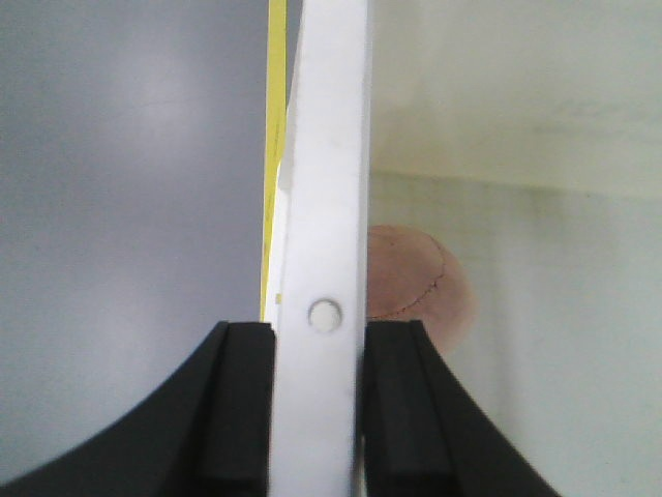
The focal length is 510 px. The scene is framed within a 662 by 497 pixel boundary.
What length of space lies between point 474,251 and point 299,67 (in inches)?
22.19

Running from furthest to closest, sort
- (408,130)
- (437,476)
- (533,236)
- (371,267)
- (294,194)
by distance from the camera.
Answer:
(533,236), (408,130), (371,267), (294,194), (437,476)

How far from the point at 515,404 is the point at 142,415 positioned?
0.44 m

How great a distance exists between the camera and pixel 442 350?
32.1cm

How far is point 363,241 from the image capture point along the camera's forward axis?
97mm

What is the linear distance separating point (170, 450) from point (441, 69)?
252mm

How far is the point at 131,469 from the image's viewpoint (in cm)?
6.6

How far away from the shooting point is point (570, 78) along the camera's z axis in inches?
10.78

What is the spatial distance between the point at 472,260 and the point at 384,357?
0.56 meters

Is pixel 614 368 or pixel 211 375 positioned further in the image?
pixel 614 368

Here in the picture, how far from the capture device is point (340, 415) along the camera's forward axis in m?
0.09

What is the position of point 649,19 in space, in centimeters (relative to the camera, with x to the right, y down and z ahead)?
(14.4, -9.0, 22.5)

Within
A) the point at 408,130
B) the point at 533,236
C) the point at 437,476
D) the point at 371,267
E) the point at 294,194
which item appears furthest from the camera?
the point at 533,236

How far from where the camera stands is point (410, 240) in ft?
1.18

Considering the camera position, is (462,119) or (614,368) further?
(614,368)

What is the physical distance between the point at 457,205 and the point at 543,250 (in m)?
0.12

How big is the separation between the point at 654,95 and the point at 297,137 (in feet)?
0.89

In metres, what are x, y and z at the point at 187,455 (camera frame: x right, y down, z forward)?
(-0.018, 0.032, 0.072)

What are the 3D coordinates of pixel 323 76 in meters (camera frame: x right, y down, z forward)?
(0.001, -0.033, 0.112)

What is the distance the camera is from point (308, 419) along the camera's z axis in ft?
0.28

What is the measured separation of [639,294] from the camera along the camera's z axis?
1.963 ft

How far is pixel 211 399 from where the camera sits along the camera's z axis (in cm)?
8.6

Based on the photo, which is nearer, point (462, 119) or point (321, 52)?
point (321, 52)
